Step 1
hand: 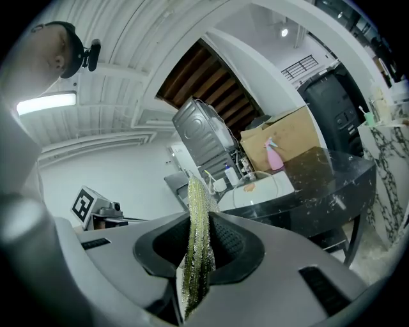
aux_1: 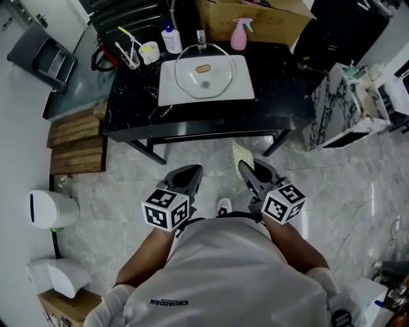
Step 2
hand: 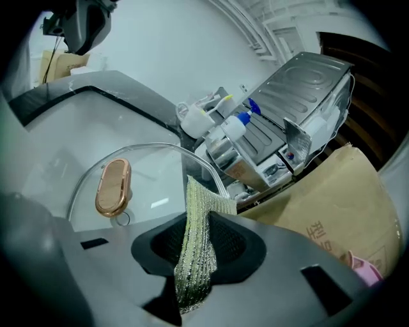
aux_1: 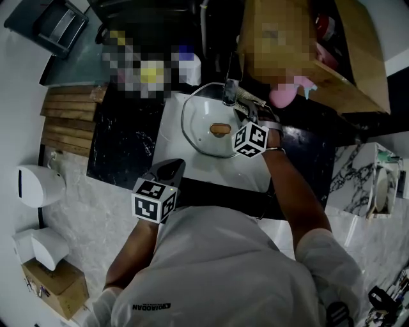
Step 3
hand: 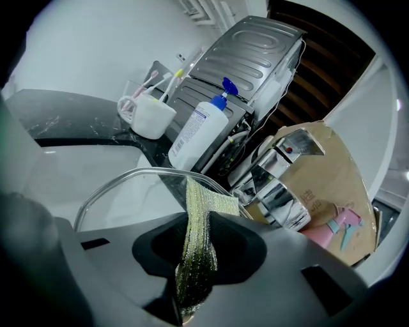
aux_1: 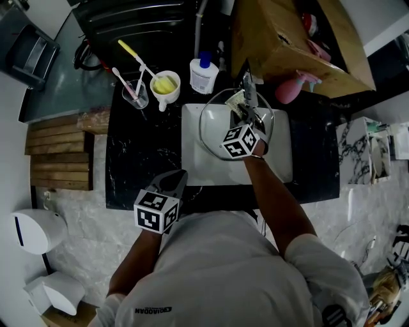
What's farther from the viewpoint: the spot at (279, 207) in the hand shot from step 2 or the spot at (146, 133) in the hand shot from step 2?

The spot at (146, 133) in the hand shot from step 2 is the farther one.

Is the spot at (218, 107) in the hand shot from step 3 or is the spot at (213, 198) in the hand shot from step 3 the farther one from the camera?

the spot at (218, 107) in the hand shot from step 3

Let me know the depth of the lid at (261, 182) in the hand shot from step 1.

Looks like 0.58 m.

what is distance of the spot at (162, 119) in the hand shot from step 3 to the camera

About 0.20 m from the camera.

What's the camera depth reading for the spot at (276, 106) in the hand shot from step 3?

I'd estimate 0.60 m.

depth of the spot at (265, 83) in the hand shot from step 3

I'd say 0.36 m.

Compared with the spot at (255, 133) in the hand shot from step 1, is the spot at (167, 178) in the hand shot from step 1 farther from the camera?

Yep

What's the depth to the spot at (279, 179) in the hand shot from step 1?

0.47 m or so.

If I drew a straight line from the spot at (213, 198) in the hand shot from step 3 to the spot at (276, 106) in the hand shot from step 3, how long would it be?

My estimate is 0.90 m.

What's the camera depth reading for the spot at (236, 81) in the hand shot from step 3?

About 0.41 m.

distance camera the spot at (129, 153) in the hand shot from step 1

It's about 2.04 m away.

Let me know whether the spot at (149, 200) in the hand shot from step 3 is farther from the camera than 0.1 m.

Yep

